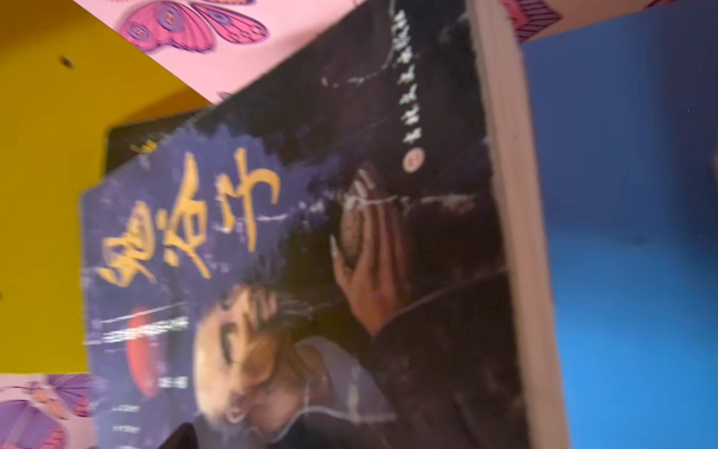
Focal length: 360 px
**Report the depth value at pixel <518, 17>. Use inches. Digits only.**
12.3

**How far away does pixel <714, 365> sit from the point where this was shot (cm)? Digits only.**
14.1

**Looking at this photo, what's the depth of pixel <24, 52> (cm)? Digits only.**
18.4

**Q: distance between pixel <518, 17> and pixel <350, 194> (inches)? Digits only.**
12.1

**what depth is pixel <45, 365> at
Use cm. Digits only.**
18.1

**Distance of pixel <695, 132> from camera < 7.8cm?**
no

